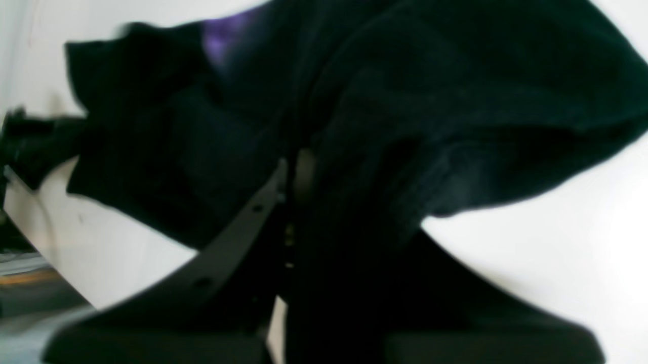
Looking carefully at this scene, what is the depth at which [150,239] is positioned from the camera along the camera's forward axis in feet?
0.905

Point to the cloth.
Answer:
(430, 112)

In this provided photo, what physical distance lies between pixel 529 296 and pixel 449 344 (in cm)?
13.3

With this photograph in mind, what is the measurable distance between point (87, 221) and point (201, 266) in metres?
0.386

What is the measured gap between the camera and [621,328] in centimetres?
11.8

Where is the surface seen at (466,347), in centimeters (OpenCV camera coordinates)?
(1.9, 2.2, 3.7)

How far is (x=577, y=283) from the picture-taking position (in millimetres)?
126

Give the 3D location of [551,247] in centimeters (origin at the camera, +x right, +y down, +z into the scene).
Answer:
(10.7, 3.1, 13.0)

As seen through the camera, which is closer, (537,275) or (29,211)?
(537,275)

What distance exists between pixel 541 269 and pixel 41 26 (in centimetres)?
67.7

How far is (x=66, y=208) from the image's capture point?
0.371m

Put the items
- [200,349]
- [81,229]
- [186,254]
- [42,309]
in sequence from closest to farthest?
[200,349], [186,254], [81,229], [42,309]

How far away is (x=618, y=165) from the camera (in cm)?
11.6

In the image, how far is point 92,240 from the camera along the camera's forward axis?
0.332 m

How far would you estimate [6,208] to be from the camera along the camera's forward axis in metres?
0.506

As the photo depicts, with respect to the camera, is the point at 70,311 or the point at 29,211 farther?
the point at 70,311

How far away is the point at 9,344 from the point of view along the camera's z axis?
0.608 meters

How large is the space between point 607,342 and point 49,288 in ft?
4.142
